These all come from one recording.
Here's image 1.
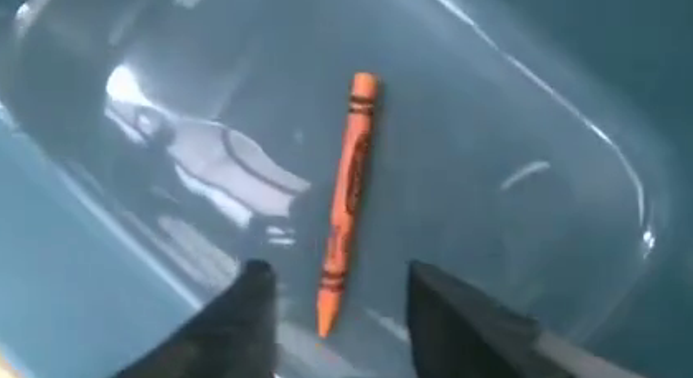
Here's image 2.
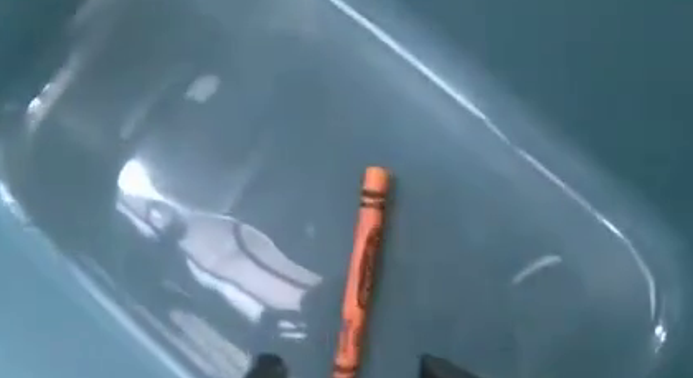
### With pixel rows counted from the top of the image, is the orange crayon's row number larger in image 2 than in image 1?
yes

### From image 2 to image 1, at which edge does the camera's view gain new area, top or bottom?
bottom

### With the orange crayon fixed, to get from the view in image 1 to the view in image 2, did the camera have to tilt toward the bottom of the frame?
no

